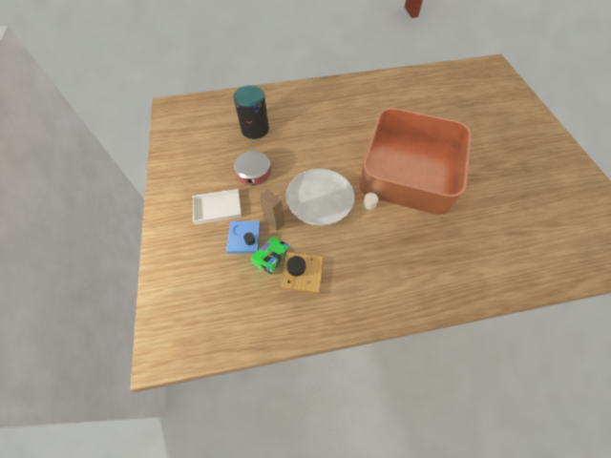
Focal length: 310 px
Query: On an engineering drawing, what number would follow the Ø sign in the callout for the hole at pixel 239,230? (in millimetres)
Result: 27mm
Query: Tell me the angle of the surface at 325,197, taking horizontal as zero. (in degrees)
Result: 0°
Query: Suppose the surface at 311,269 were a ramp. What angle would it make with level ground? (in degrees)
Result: 1°
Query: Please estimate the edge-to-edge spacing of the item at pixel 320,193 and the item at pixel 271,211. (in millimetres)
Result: 26mm
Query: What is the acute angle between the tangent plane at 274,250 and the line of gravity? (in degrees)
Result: 63°
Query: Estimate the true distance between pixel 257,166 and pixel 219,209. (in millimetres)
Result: 132mm
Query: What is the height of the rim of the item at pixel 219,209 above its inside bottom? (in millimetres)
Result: 12mm
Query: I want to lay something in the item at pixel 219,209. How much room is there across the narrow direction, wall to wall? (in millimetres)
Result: 66mm
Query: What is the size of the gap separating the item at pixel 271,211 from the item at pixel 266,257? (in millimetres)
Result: 15mm
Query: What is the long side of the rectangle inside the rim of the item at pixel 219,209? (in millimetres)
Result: 99mm
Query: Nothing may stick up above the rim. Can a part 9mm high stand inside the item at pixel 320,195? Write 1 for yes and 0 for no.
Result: 1
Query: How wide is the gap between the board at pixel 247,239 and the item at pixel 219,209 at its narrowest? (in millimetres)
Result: 13mm
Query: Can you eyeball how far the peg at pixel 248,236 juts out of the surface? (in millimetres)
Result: 18mm
